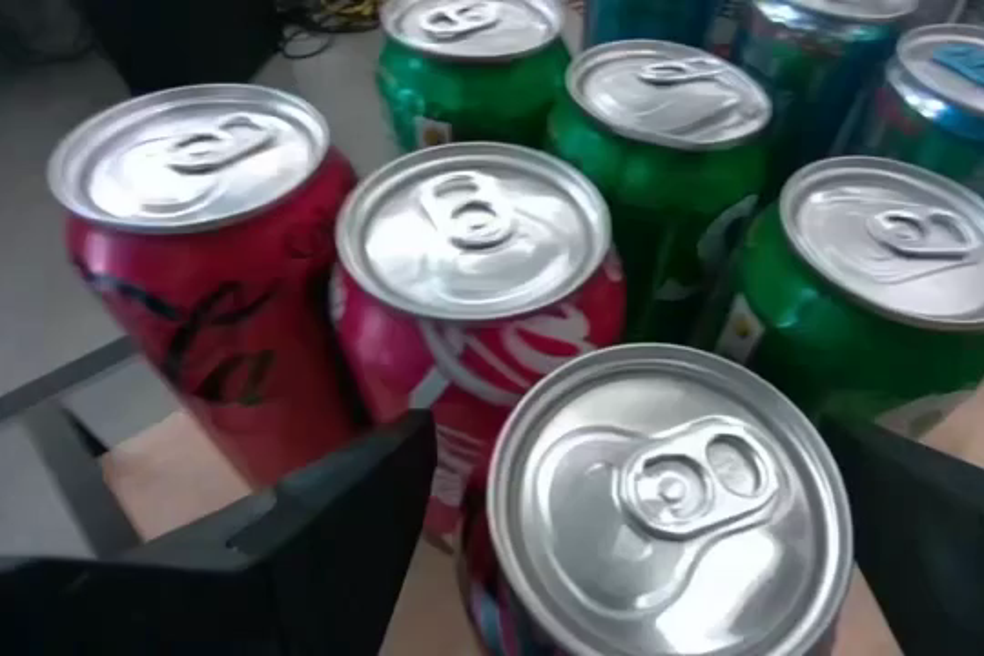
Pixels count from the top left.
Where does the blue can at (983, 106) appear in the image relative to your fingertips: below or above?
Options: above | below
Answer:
above
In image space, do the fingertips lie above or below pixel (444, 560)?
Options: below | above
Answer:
above
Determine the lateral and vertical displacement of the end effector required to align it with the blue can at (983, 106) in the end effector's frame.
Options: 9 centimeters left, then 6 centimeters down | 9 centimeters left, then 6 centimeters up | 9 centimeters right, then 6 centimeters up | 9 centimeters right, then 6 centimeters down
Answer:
9 centimeters right, then 6 centimeters up
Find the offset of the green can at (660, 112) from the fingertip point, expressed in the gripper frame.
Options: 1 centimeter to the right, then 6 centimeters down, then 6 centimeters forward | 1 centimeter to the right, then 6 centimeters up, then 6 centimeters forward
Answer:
1 centimeter to the right, then 6 centimeters up, then 6 centimeters forward
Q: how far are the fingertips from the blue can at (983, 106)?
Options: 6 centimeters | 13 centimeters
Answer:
13 centimeters
